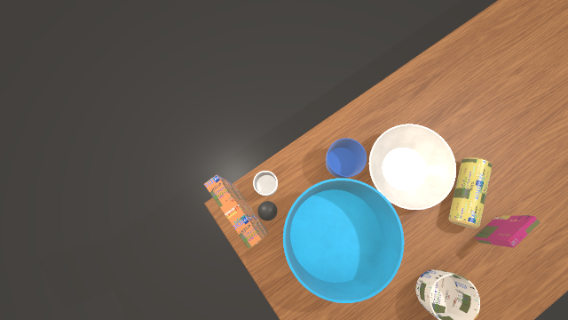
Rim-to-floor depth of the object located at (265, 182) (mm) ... 42
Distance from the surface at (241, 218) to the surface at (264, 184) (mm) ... 179
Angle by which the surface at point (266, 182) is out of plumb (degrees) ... 90
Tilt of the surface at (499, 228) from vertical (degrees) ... 0
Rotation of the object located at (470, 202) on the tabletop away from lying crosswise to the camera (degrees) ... 72
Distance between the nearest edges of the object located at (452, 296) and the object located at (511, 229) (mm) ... 89
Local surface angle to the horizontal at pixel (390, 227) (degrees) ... 83
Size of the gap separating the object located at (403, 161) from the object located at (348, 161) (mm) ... 10
